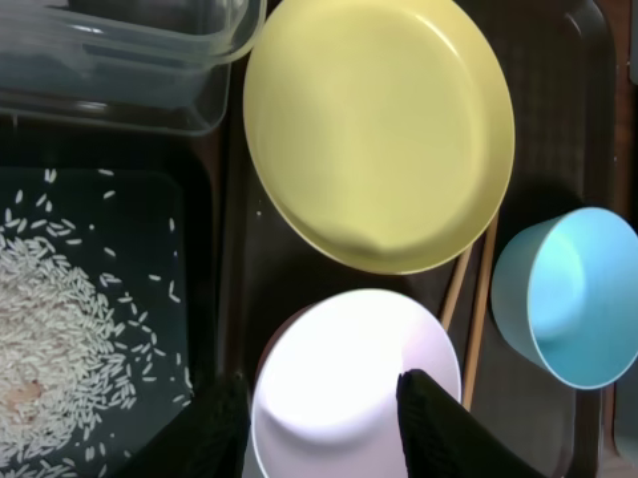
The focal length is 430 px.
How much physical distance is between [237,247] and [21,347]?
0.112m

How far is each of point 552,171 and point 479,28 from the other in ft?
0.402

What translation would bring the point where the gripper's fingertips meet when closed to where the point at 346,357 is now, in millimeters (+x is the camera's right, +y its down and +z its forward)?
(17, 39, 169)

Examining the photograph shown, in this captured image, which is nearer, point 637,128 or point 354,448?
point 354,448

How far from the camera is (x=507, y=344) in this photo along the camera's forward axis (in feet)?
1.037

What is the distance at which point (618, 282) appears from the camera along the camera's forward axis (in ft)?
1.027

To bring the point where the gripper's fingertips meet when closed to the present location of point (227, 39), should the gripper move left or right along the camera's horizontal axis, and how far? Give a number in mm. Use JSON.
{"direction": "left", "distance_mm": 30}

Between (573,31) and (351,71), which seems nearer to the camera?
(351,71)

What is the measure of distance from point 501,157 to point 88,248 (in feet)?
0.853

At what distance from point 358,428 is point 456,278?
11.8cm

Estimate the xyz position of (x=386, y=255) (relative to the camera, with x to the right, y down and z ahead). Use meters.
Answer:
(0.042, 0.010, 0.273)

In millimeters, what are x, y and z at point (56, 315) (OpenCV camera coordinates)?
(-128, 37, 208)

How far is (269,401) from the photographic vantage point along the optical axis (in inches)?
9.57

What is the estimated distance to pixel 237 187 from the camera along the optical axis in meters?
0.243

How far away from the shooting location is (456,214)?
0.291 meters

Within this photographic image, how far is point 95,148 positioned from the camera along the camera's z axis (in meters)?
0.210

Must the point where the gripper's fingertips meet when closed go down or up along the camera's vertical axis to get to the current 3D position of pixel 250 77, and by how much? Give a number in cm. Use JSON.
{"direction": "up", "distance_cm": 12.0}

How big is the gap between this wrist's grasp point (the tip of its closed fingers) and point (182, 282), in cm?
15.7

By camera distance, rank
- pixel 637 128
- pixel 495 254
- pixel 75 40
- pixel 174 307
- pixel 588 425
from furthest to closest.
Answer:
pixel 637 128, pixel 588 425, pixel 495 254, pixel 174 307, pixel 75 40

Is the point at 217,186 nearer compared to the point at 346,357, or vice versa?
the point at 217,186

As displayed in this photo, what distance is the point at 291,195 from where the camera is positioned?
25.6 centimetres

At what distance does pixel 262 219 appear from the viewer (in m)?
0.250

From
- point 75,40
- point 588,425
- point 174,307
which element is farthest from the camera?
point 588,425

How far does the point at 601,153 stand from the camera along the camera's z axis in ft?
1.151

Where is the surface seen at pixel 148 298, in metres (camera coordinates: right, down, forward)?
(-0.090, 0.031, 0.227)

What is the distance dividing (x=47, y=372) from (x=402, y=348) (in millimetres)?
192

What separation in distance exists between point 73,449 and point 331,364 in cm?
14.2
